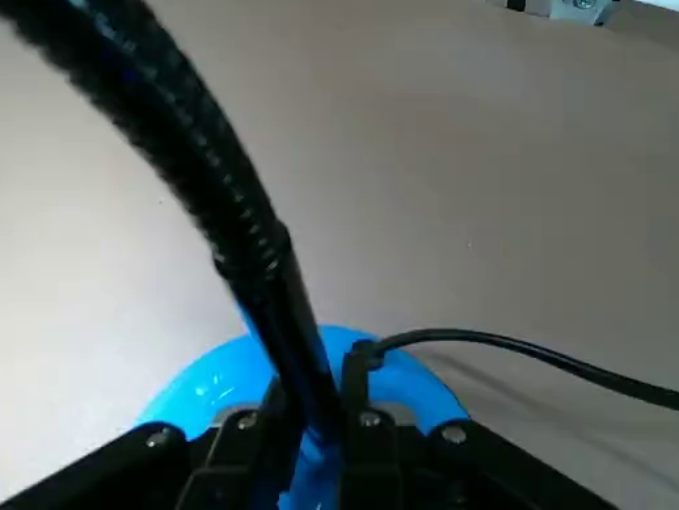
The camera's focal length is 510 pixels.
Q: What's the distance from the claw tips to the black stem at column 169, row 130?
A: 11.8 cm.
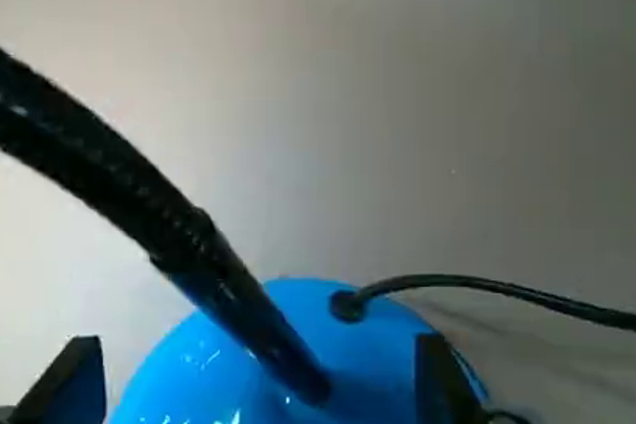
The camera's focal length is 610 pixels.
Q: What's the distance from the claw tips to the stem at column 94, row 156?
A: 10.0 cm.
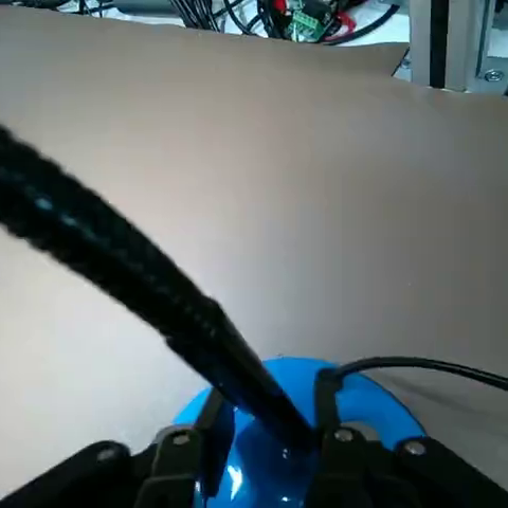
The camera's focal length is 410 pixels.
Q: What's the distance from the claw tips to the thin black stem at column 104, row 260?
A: 11.6 cm.
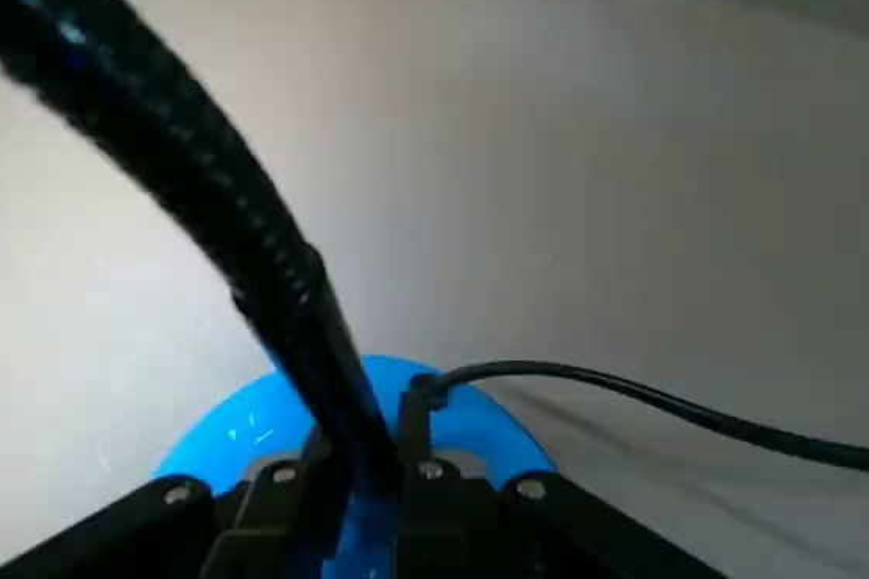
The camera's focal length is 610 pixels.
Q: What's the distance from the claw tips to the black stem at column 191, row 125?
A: 11.9 cm.
